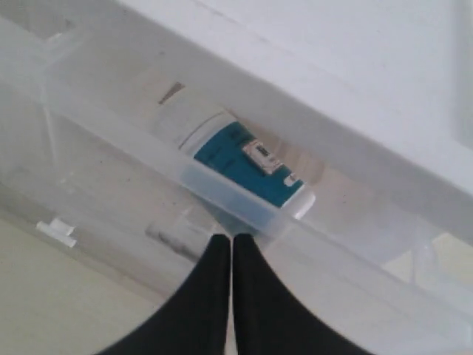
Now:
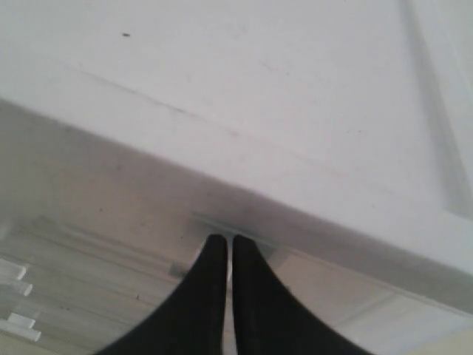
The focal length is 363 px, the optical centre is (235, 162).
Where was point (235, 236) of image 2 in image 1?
on the gripper
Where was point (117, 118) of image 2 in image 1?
[193, 21]
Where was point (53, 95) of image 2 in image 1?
out of view
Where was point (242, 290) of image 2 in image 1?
on the gripper
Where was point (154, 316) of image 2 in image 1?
on the gripper
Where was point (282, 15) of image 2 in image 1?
out of view
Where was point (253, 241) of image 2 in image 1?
on the gripper
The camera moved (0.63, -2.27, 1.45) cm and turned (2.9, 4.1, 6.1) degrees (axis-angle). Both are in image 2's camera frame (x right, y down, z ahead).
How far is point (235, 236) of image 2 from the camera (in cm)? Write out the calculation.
In image 1: it moves with the camera, so can't triangulate
Estimated depth ≈ 11.1 cm
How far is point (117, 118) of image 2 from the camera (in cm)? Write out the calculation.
In image 1: (193, 21)
Lens distortion: small
With the camera's turn undone = (193, 21) rotated by (-2.9, -4.1, -6.1) degrees = (154, 47)
Parallax in y = 47 - 118 = -71 px
Pixels from centre = 47 - 162 = -115 px
Depth = (focal length · move down - pixels from centre · move ahead) / parallax = (363 · (-2.27) - (-115) · 1.45) / (-71) = (-824.01 - (-166.75)) / (-71) = -657.26 / (-71) = 9.3 cm
